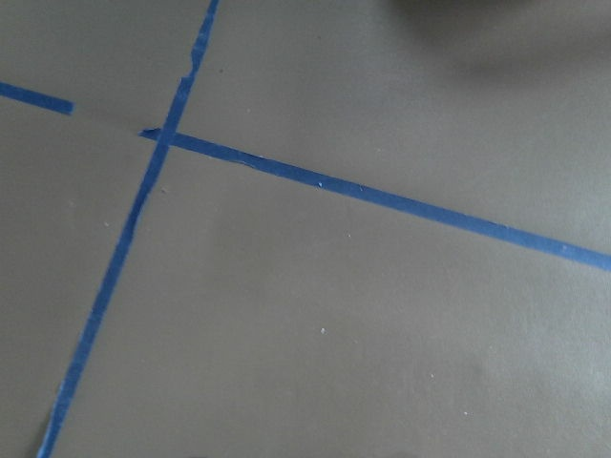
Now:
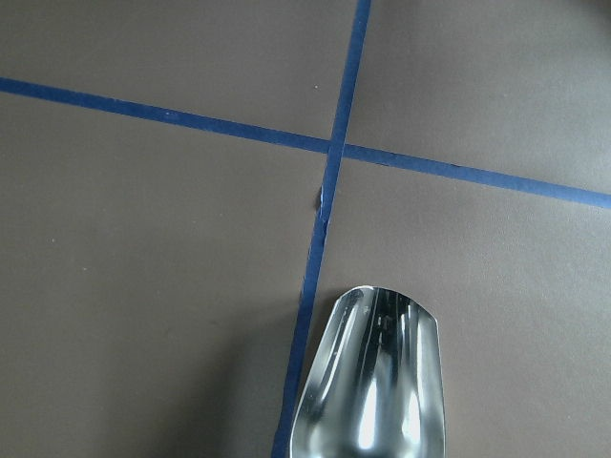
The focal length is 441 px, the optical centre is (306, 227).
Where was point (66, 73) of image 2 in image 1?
[455, 194]
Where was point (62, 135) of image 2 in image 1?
[448, 259]
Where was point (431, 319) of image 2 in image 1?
out of view
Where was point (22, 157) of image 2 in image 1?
[403, 279]
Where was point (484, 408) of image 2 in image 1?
out of view
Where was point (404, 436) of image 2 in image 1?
out of view
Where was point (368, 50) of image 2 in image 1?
out of view
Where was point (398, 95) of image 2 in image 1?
out of view
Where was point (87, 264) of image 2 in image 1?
[468, 408]
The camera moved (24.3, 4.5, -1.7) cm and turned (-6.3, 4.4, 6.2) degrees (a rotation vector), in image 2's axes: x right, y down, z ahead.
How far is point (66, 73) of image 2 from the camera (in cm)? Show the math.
Same point in image 1: (455, 194)
Lens distortion: small
Corrected for the turn = (455, 194) rotated by (6.3, -4.4, -6.2) degrees = (413, 132)
Shift in x = 413 − 66 = 347 px
Pixels from centre = 413 − 306 = 107 px
Depth = (focal length × move right − pixels from centre × move ahead) / shift = (441 × 24.3 − 107 × (-1.7)) / 347 = (10716.3 − (-181.9)) / 347 = 10898.2 / 347 = 31.4 cm
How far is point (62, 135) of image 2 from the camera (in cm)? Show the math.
Same point in image 1: (448, 259)
Lens distortion: small
Corrected for the turn = (448, 259) rotated by (6.3, -4.4, -6.2) degrees = (411, 197)
Shift in x = 411 − 62 = 349 px
Pixels from centre = 411 − 306 = 105 px
Depth = (focal length × move right − pixels from centre × move ahead) / shift = (441 × 24.3 − 105 × (-1.7)) / 349 = (10716.3 − (-178.5)) / 349 = 10894.8 / 349 = 31.2 cm
